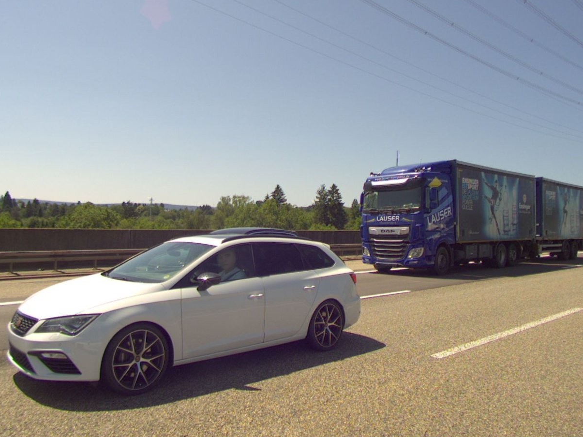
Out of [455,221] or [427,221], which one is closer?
[427,221]

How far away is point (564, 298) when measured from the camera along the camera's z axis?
36.6ft

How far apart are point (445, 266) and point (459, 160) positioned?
369 cm

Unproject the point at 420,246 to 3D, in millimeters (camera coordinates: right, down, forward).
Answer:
(4140, 892, 16163)

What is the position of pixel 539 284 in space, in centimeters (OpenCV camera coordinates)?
(678, 178, 1407)

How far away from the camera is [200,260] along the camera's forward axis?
4.94 m

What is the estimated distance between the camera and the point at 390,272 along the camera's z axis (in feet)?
56.7

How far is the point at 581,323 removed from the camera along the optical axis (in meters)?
8.40

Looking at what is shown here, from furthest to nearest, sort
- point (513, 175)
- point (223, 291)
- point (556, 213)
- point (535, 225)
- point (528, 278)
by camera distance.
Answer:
point (556, 213) → point (535, 225) → point (513, 175) → point (528, 278) → point (223, 291)

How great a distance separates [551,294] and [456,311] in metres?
4.23

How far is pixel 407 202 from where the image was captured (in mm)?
16563

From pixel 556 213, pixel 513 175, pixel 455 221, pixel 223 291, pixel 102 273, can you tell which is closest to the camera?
pixel 223 291

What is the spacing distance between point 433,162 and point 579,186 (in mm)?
14614

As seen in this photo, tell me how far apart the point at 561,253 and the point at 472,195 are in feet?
37.1

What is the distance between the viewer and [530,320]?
8.61m

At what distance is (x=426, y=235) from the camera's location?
53.0ft

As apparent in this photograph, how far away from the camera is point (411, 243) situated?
1628 centimetres

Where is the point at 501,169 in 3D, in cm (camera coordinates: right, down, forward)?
(834, -188, 2039)

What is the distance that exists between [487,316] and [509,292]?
3940mm

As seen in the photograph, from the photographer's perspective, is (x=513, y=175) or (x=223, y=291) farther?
(x=513, y=175)

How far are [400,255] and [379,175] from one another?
2834 mm

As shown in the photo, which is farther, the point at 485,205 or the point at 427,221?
the point at 485,205

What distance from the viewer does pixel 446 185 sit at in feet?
56.6
